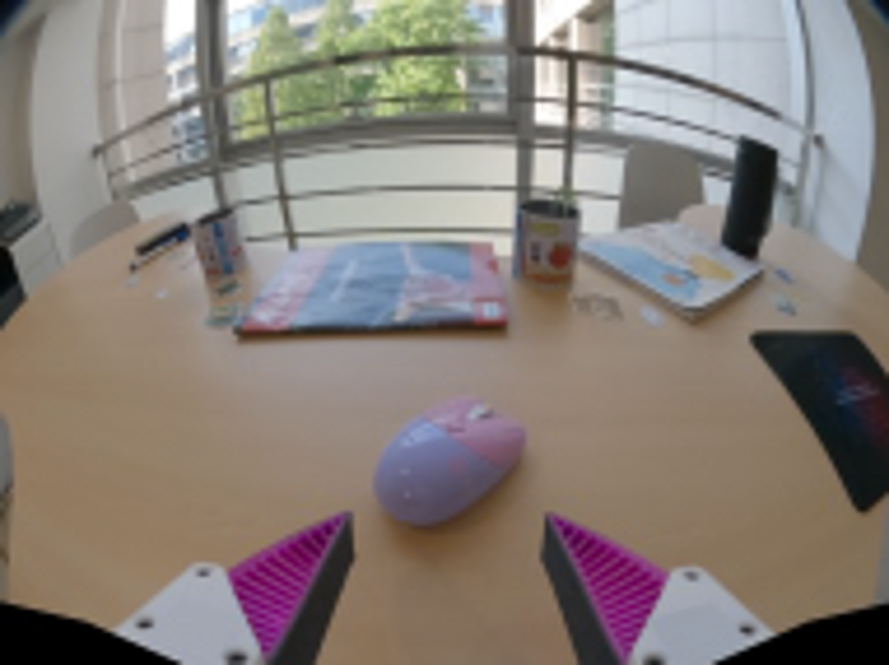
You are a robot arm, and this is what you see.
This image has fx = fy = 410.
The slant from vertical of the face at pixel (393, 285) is 87°.
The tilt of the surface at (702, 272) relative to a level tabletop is 0°.
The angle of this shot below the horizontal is 35°.
